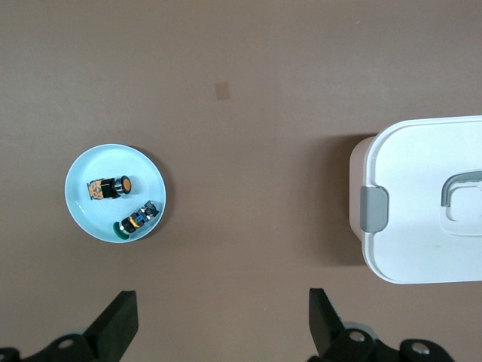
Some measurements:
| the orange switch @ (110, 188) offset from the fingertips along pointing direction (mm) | 357 |
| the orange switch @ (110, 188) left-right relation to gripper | left |
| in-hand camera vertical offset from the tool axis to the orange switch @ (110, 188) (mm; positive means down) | -24 |
